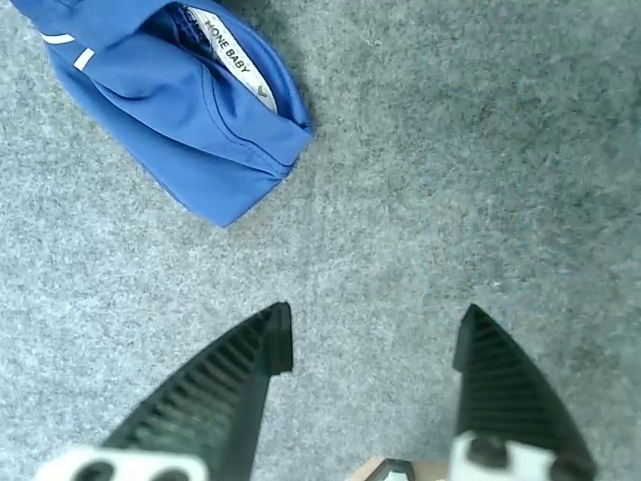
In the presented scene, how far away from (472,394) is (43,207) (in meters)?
0.213

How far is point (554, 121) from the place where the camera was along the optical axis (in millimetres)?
201

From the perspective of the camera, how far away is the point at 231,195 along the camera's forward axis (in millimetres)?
202

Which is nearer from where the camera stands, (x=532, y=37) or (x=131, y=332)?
(x=532, y=37)

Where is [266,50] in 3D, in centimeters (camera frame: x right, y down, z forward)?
(-2.0, -7.6, 18.0)

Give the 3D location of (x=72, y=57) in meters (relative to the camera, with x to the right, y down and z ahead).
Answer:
(-0.096, -0.072, 0.177)

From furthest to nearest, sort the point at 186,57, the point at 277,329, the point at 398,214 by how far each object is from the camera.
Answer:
the point at 398,214, the point at 186,57, the point at 277,329

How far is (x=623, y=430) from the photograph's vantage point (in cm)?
24.5

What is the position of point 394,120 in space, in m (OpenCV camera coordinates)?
(0.034, -0.055, 0.203)

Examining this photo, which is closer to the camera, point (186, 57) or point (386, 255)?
point (186, 57)

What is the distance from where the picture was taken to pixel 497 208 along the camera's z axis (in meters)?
0.211

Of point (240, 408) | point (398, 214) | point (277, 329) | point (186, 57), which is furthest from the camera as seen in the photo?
point (398, 214)

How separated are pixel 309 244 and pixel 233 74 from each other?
0.082 m

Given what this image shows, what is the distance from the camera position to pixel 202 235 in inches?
8.64

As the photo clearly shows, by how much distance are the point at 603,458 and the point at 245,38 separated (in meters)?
0.282

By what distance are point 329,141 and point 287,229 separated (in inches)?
1.79

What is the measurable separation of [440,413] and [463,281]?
0.235ft

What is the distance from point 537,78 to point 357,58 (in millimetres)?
78

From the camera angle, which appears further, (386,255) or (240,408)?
(386,255)

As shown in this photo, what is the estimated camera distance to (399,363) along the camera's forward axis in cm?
22.9

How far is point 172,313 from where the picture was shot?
0.749 feet

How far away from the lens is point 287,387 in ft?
0.775

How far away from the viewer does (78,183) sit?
0.217m
